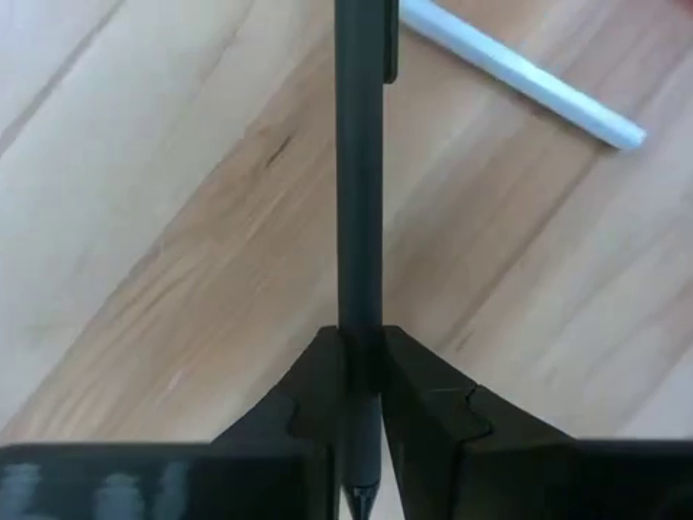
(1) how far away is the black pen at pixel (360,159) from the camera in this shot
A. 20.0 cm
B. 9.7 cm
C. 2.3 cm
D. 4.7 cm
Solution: B. 9.7 cm
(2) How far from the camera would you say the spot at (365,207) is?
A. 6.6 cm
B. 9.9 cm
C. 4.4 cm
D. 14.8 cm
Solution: B. 9.9 cm
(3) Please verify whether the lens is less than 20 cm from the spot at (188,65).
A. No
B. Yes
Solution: B. Yes
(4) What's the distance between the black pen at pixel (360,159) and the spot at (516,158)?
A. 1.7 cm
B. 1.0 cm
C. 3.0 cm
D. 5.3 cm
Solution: D. 5.3 cm
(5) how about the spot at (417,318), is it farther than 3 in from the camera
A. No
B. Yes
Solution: B. Yes
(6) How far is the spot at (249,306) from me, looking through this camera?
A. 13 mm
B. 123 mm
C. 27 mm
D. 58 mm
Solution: B. 123 mm
